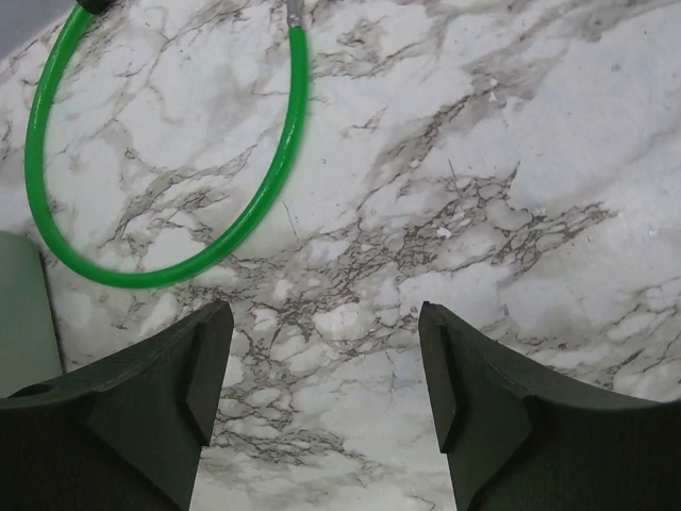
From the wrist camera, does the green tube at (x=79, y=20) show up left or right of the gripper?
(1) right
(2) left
2
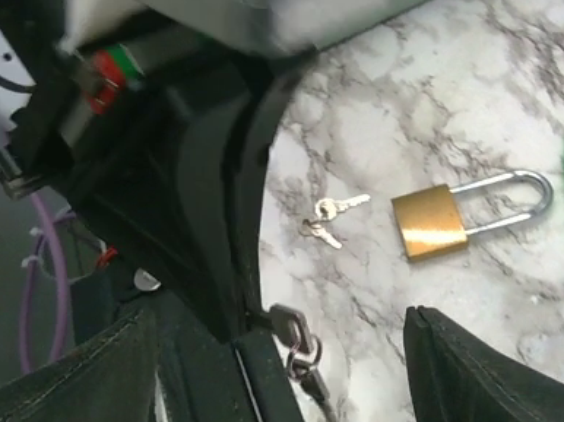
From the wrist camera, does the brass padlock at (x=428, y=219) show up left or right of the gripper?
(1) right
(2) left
1
